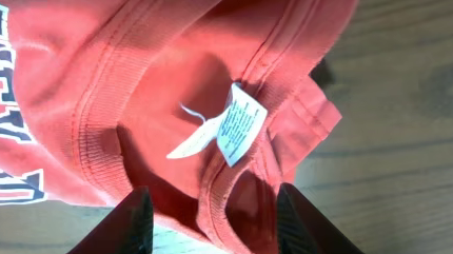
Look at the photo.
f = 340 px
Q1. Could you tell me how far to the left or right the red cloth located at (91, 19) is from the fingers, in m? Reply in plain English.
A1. The lateral offset of the red cloth located at (91, 19) from the gripper fingertips is 0.042 m left.

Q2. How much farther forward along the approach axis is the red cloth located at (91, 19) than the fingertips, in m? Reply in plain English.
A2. The red cloth located at (91, 19) lies ahead of the gripper tips, along the gripper axis, by 0.043 m.

